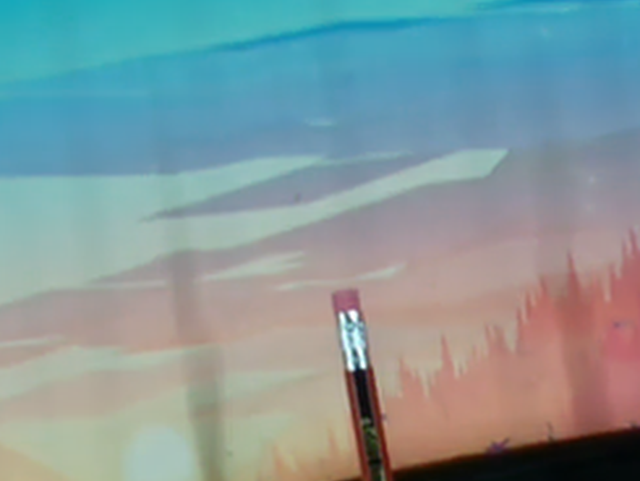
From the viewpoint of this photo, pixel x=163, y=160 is 14.2 in away.
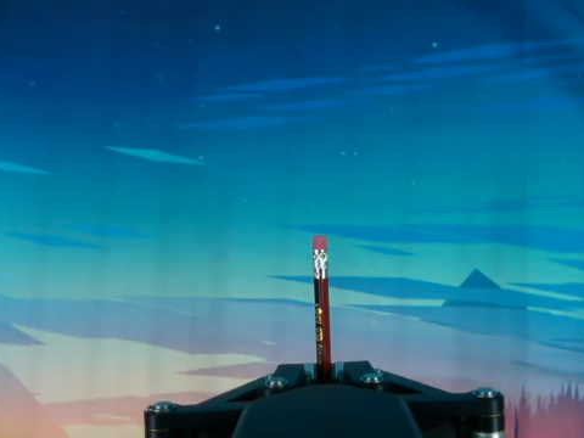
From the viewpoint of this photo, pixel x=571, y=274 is 13.6 in away.
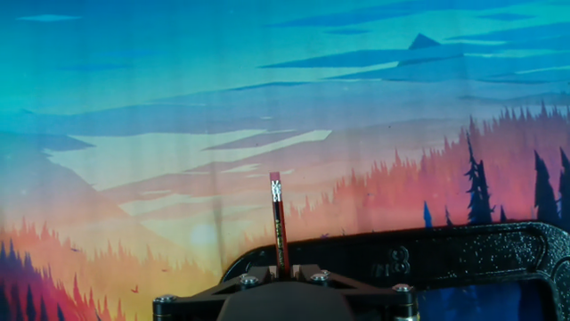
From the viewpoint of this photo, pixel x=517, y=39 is 13.0 in away.
